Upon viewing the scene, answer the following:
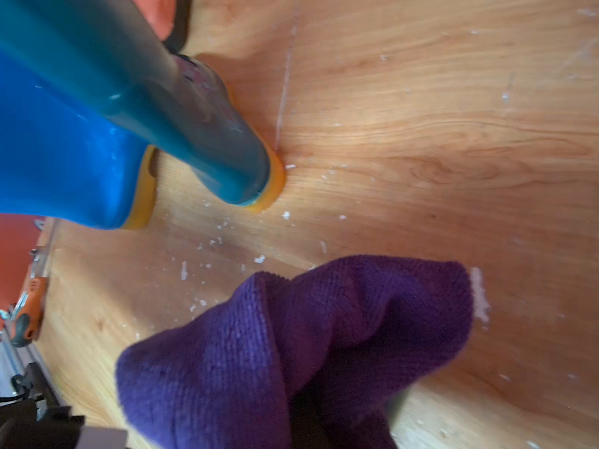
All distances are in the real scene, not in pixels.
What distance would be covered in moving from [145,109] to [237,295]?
0.300ft

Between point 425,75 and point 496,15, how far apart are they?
0.05 metres

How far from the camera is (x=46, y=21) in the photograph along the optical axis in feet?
0.23

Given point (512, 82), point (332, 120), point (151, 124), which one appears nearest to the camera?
point (151, 124)

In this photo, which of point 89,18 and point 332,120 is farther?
point 332,120

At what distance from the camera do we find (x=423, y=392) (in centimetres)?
16.0

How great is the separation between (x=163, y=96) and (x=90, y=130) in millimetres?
226

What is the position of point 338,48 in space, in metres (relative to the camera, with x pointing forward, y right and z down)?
(0.233, 0.035, -0.150)

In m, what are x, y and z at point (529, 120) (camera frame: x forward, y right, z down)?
(0.163, 0.134, -0.057)

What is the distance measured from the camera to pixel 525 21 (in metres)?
0.17

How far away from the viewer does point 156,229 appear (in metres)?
0.31

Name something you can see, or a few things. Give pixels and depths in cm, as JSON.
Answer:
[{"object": "bright blue boot", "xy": [18, 136], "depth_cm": 20.6}, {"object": "screwdriver", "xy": [32, 310], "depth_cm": 41.2}]

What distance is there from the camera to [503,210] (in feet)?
0.53

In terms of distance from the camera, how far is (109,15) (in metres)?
0.09

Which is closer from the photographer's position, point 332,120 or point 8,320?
point 332,120

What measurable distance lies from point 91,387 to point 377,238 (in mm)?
408

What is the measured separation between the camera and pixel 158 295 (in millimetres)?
286

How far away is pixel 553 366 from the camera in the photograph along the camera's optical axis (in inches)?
5.50
